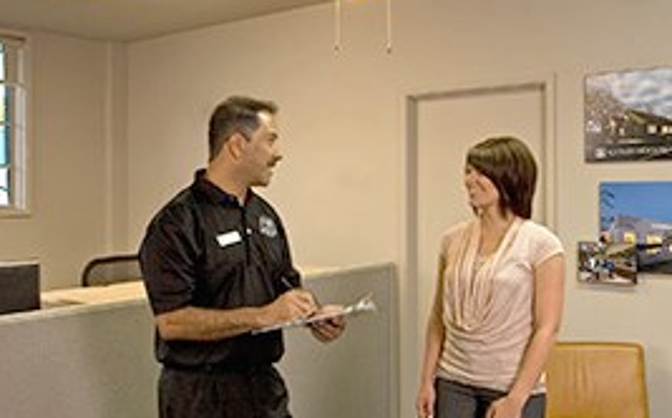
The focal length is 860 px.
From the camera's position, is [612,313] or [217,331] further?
[612,313]

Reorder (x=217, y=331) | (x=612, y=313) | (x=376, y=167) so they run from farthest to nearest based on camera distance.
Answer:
(x=376, y=167)
(x=612, y=313)
(x=217, y=331)

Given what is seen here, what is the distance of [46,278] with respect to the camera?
232 inches

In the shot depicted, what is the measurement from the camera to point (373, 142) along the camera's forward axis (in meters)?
4.94

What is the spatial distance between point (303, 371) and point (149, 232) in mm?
1994

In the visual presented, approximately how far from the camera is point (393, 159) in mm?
4861

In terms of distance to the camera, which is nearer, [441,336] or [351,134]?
[441,336]

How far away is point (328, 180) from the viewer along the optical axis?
5.15 metres

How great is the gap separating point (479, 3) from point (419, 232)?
4.10 feet

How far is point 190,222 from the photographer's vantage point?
2309mm

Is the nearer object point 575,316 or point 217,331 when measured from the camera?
point 217,331

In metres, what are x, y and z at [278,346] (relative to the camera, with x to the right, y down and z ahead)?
(-0.17, 0.39, 2.43)

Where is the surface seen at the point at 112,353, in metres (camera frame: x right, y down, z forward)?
(-0.82, 0.53, 3.09)

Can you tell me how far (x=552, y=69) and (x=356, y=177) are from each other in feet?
4.25

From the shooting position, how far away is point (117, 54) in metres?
6.25

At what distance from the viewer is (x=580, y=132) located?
4.17m

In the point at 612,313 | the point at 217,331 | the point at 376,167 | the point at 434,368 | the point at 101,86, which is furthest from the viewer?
the point at 101,86

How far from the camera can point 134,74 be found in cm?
626

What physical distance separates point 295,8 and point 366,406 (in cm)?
239

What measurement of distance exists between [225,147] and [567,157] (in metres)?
2.31

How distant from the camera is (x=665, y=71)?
3926mm

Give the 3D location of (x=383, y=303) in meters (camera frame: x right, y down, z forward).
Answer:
(0.27, 0.53, 4.78)

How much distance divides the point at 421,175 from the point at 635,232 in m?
1.28
